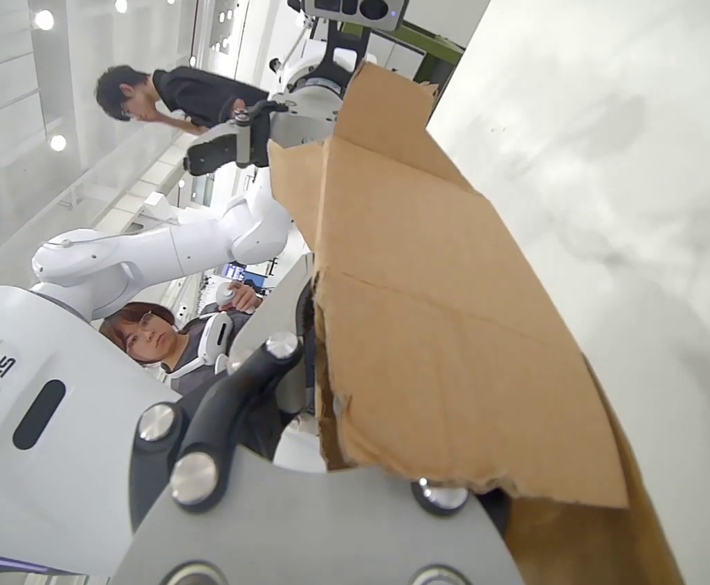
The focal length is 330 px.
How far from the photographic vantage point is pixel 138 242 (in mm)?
484

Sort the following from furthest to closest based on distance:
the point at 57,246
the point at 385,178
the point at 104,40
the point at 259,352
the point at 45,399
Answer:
the point at 104,40 > the point at 57,246 > the point at 45,399 > the point at 385,178 > the point at 259,352

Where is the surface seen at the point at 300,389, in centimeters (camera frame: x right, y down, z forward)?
(-1.4, 2.4, 8.6)

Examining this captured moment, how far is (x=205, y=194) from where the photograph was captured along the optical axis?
19.242 ft

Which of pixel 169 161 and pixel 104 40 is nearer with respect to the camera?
pixel 104 40

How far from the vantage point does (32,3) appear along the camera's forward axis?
3.09 meters

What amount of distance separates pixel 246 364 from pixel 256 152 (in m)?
0.19

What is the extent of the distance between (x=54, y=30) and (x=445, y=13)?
5289 mm

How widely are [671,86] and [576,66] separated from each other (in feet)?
0.34

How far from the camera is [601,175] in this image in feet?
0.79

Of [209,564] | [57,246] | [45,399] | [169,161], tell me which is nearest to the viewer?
[209,564]

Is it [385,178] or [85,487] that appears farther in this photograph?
[85,487]

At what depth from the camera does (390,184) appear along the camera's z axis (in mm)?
110

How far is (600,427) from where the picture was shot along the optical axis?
0.265 feet

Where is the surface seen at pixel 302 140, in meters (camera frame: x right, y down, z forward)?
(-0.040, -0.111, 0.228)

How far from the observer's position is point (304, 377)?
0.281ft

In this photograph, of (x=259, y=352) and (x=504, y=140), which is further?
(x=504, y=140)

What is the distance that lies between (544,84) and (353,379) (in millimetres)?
379

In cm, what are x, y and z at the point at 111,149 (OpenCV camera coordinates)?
(-406.6, -235.0, 483.0)

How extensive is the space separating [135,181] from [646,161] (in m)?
6.90

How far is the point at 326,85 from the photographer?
24.5 centimetres

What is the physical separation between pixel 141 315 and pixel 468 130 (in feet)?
3.35

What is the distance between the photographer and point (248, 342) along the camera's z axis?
0.09 meters
